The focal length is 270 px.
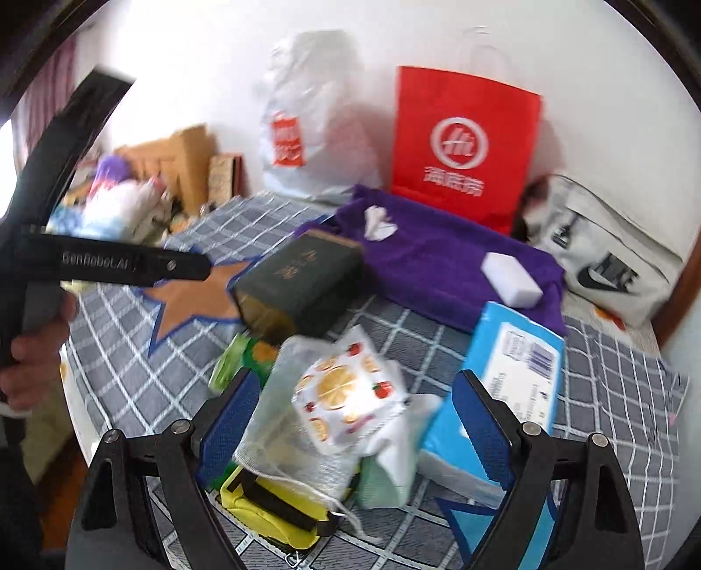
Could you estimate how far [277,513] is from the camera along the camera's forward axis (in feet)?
0.423

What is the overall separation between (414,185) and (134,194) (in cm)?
100.5

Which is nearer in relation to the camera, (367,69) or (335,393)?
(335,393)

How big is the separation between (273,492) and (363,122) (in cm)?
62.4

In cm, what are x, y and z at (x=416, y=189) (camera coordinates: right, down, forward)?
(10.4, -18.9, 43.4)

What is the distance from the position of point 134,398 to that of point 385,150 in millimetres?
594

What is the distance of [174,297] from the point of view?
0.288m

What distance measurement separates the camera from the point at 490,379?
170mm

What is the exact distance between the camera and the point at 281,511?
13.1cm

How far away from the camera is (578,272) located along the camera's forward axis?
32.0 centimetres

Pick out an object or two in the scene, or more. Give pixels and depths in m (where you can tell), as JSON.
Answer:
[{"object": "mesh pouch", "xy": [281, 443]}, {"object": "blue tissue box", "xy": [513, 364], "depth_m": 0.178}, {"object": "orange-print tissue pack", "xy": [351, 395], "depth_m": 0.152}]

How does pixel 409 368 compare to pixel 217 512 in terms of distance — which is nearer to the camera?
pixel 217 512

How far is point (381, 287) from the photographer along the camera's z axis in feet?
0.974

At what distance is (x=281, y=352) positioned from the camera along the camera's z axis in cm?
19.8

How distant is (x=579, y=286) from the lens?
1.073 ft

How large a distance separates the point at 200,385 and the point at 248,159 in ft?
2.502

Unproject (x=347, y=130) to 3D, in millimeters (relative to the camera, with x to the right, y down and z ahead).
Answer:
(-15, -275, 382)

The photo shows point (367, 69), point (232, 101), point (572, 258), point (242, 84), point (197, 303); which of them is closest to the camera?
point (197, 303)
